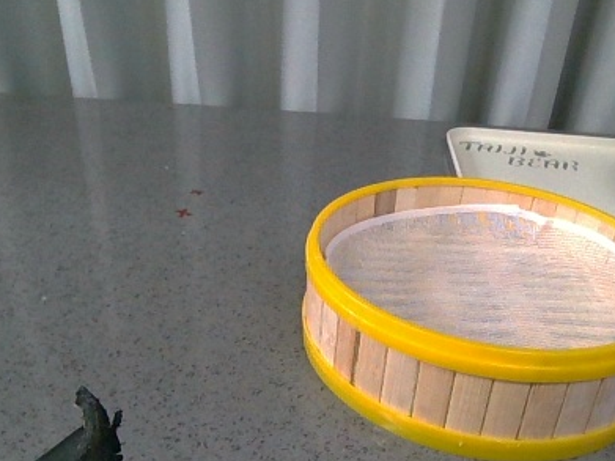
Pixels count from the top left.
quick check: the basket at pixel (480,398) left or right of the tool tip Right
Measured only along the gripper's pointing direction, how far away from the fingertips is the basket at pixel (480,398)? 158 millimeters
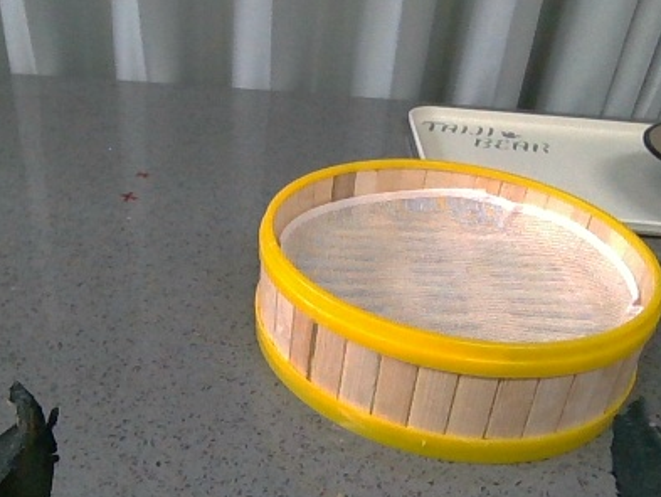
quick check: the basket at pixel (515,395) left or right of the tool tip Right
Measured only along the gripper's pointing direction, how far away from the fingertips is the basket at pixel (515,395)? 157 millimeters
